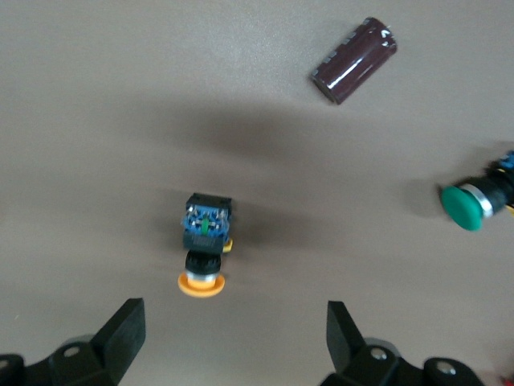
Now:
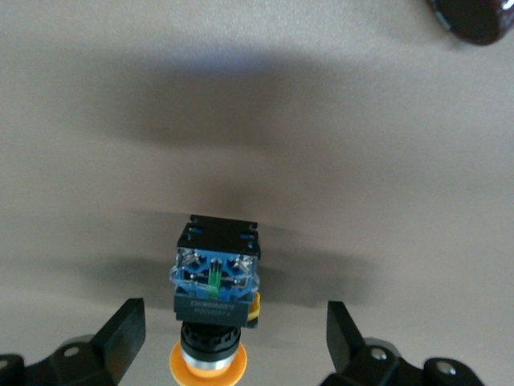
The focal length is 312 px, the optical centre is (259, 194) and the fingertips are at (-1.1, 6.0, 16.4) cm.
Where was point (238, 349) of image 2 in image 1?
[219, 273]
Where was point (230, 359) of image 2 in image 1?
[214, 277]
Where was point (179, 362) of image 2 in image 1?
[184, 278]
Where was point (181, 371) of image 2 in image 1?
[184, 284]
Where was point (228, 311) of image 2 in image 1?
[212, 243]
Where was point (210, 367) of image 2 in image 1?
[202, 279]
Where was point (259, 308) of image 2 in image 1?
[230, 245]
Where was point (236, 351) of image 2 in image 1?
[218, 273]
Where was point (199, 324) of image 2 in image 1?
[196, 252]
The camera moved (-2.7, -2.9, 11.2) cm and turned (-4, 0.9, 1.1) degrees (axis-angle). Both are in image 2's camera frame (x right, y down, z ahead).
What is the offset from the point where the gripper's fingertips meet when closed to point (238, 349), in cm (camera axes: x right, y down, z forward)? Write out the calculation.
In image 1: (219, 273)
Lens distortion: small
With the camera's turn undone = (219, 273) rotated by (4, -0.9, -1.1) degrees = (216, 251)
Parallax in y = 251 - 349 = -98 px
Pixels from centre = 251 - 194 = 57 px
Depth = (focal length · move down - pixels from centre · move ahead) / parallax = (312 · (-2.9) - 57 · 11.2) / (-98) = (-904.8 - 638.4) / (-98) = -1543.2 / (-98) = 15.7 cm
Right of the camera = (x - centre x) · depth / focal length = (238 - 259) · 15.7 / 312 = -1.1 cm
Down from the camera = (y - centre y) · depth / focal length = (349 - 194) · 15.7 / 312 = 7.8 cm
Offset = (right, down, depth) - fingertips = (-1.1, 7.8, 15.7) - (-1.1, 6.0, 16.4) = (0.0, 1.8, -0.7) cm
Between the fingers? no
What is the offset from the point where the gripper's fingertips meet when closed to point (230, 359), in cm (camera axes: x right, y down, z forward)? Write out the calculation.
In image 1: (214, 277)
Lens distortion: small
With the camera's turn undone = (214, 277) rotated by (4, -0.9, -1.1) degrees = (211, 255)
Parallax in y = 255 - 359 = -104 px
Pixels from centre = 255 - 194 = 61 px
Depth = (focal length · move down - pixels from centre · move ahead) / parallax = (312 · (-2.9) - 61 · 11.2) / (-104) = (-904.8 - 683.2) / (-104) = -1588 / (-104) = 15.3 cm
Right of the camera = (x - centre x) · depth / focal length = (230 - 259) · 15.3 / 312 = -1.4 cm
Down from the camera = (y - centre y) · depth / focal length = (359 - 194) · 15.3 / 312 = 8.1 cm
Offset = (right, down, depth) - fingertips = (-1.4, 8.1, 15.3) - (-1.1, 6.0, 16.4) = (-0.3, 2.1, -1.1) cm
Between the fingers? no
